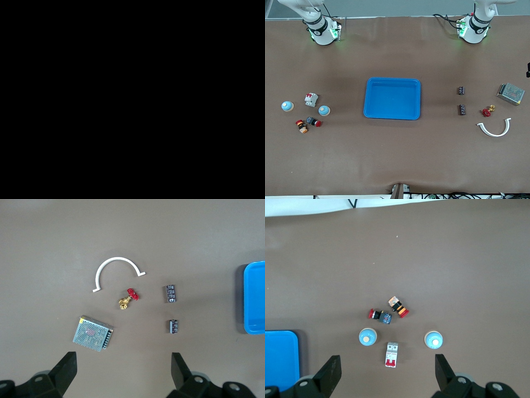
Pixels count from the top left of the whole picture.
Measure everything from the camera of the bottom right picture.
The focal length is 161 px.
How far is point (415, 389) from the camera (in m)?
0.590
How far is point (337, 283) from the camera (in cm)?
58.5
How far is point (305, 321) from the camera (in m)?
0.591
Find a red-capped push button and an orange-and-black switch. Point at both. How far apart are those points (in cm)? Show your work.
Red-capped push button: at (379, 316), depth ≈ 56.0 cm
Orange-and-black switch: at (397, 306), depth ≈ 55.6 cm
Gap across the image ≈ 7.2 cm
Depth gap = 56.0 - 55.6 = 0.4 cm
Distance = sqrt(gap across the image^2 + depth gap^2) = sqrt(7.2^2 + 0.4^2) = 7.2 cm
